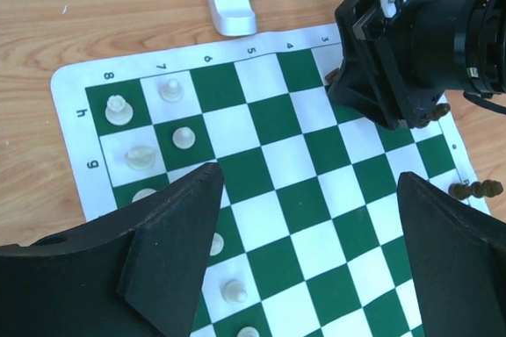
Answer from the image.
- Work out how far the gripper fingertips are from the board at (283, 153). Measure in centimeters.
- 16.5 cm
